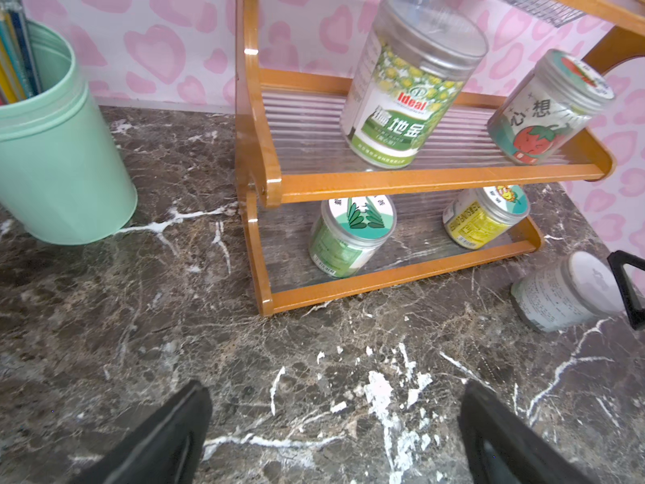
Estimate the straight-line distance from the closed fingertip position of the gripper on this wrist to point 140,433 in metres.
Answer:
0.056

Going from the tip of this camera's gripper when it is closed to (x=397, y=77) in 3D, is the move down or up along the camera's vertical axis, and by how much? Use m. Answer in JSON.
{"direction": "up", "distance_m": 0.159}

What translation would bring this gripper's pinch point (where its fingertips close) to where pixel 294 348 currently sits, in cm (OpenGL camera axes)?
(-3.5, -6.1, -20.9)

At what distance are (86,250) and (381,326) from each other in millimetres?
343

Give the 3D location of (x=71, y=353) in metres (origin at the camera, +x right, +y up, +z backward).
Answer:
(-0.227, -0.095, -0.255)

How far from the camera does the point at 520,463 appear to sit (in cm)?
6.7

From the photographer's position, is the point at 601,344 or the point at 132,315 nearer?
the point at 132,315

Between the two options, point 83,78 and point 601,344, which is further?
point 601,344

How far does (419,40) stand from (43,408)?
1.279ft

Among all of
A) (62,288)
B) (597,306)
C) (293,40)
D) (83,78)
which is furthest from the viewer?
(293,40)

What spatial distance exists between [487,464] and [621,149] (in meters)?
0.870

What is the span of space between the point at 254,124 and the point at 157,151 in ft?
0.825

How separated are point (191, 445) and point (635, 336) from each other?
714 millimetres

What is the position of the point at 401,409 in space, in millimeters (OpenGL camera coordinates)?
(90, -177, -303)

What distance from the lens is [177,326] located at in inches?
11.31

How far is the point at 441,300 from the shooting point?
38.6 centimetres

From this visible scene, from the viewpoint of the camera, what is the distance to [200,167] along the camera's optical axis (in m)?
0.387

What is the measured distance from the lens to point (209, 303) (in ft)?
1.001

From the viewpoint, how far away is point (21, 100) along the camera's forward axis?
0.220m

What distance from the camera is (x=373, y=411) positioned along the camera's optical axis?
29.5cm

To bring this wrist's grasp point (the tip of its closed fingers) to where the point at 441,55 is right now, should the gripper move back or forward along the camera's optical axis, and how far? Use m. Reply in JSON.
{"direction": "forward", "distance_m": 0.076}

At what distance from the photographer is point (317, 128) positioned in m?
0.249

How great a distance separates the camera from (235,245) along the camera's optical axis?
0.345 m

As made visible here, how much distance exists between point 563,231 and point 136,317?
75.3 cm

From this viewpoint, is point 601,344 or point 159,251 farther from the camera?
point 601,344

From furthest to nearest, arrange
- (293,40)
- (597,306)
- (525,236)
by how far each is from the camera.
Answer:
(525,236) > (293,40) > (597,306)

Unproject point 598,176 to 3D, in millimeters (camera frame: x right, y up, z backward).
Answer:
(387, 87, -363)
